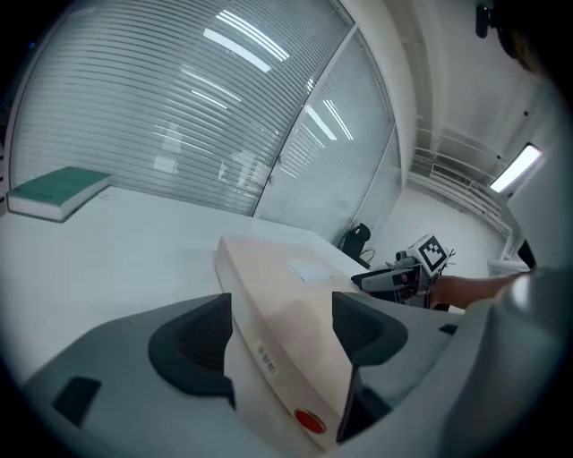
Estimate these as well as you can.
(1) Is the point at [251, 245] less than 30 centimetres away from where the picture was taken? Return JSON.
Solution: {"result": true}
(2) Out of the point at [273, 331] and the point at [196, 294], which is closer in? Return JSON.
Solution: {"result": "point at [273, 331]"}
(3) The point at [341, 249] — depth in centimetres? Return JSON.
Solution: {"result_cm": 140}
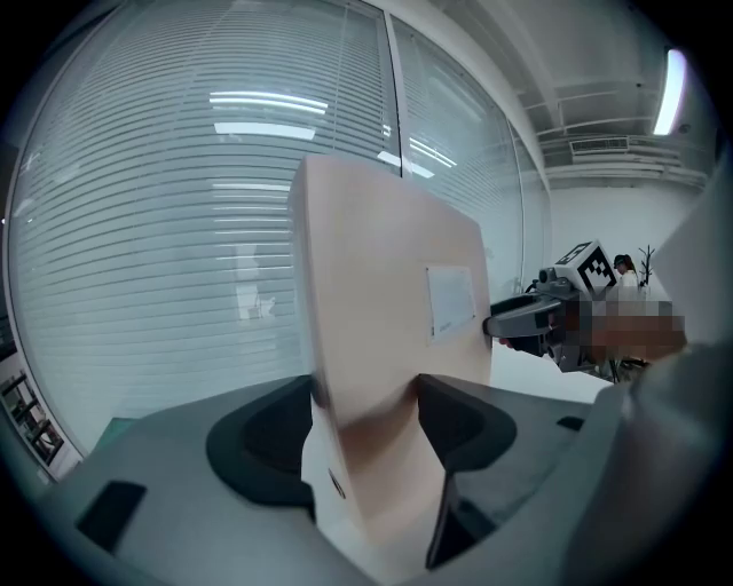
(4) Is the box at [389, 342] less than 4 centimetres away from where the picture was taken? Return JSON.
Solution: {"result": false}
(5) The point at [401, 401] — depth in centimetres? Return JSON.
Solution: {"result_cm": 9}
